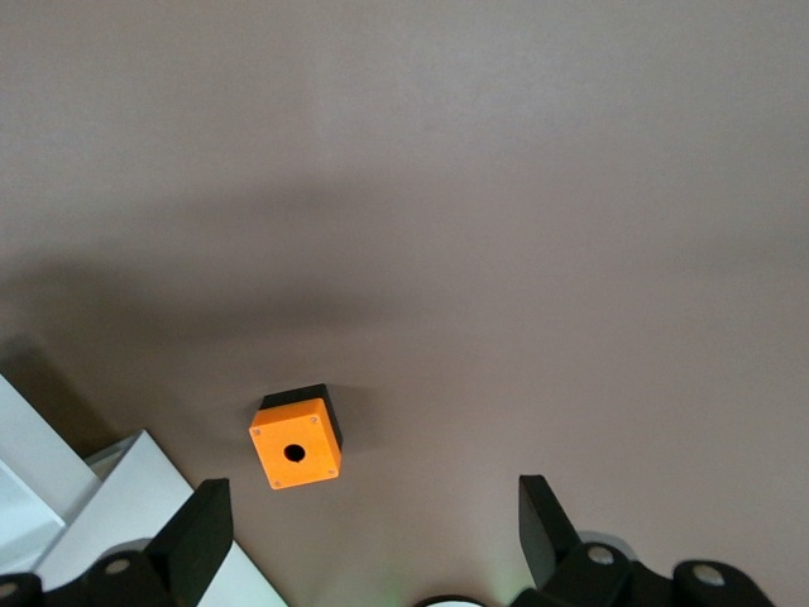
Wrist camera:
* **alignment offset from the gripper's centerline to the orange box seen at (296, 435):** left: 9.6 cm, down: 10.5 cm
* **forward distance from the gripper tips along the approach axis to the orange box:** 31.0 cm
